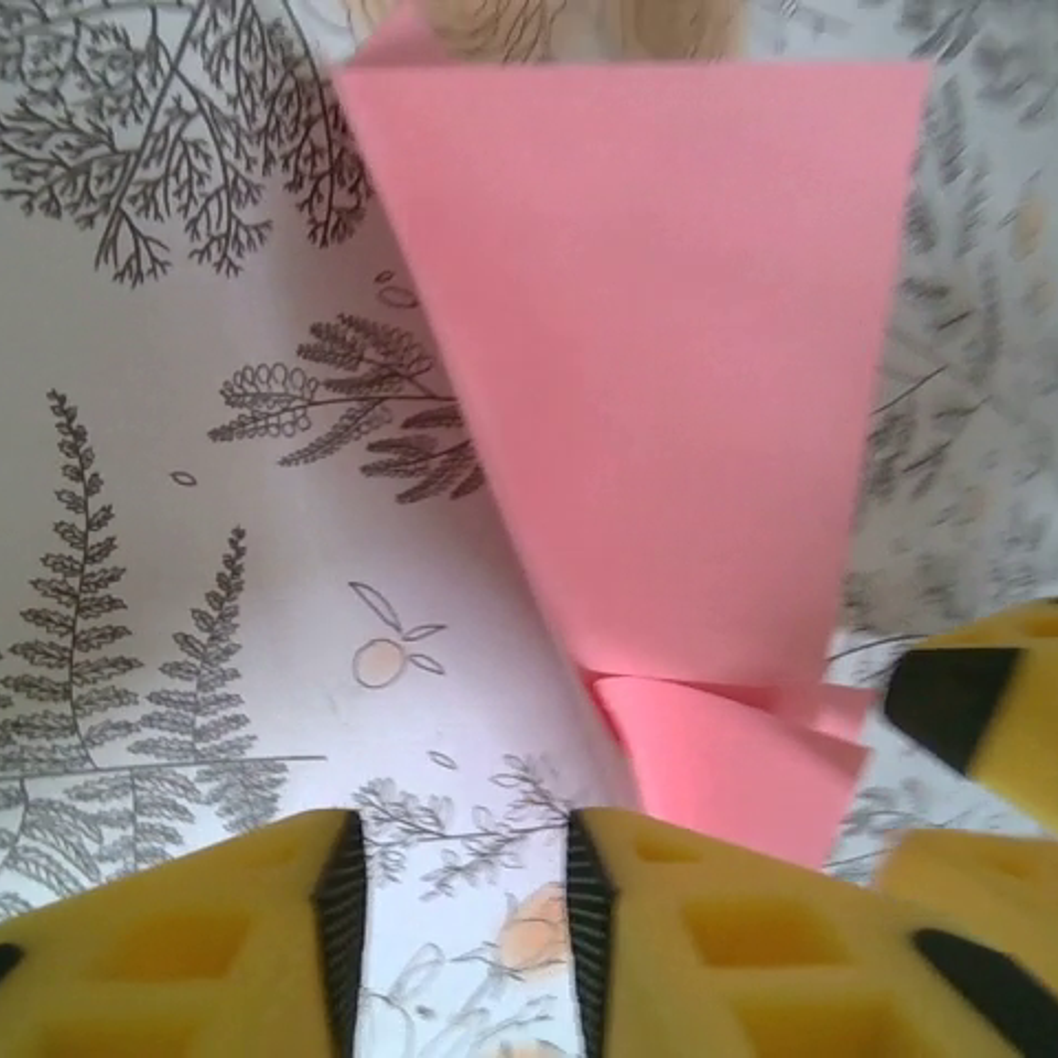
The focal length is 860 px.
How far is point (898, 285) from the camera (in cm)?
18.2
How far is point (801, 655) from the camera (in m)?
0.147
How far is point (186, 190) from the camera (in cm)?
10.6
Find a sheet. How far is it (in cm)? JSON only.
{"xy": [73, 276], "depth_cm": 10.1}
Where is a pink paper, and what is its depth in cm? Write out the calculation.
Location: (724, 770)
Opposite edges: (621, 735), (845, 809)
Size in the image = √((845 − 621)² + (809 − 735)²) = 236 px
Physical size ≈ 4.4 cm
Distance from the camera = focal length × physical size / size in the image = 860 × 4.4 / 236 = 16.0 cm
